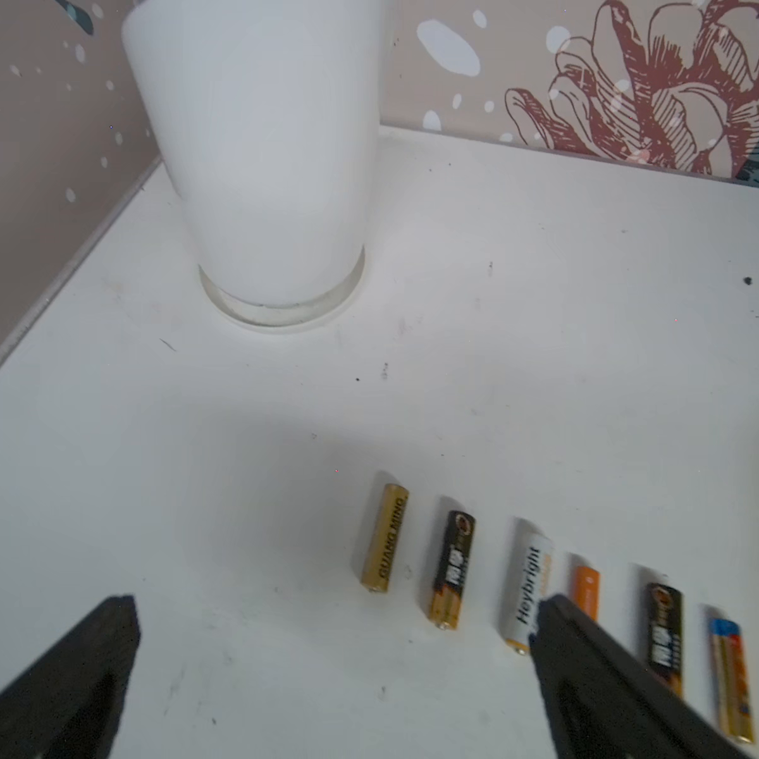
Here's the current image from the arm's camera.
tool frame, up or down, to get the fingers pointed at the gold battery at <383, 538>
Down.
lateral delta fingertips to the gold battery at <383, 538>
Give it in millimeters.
22 mm right.
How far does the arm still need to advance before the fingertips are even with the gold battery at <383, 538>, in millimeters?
About 90 mm.
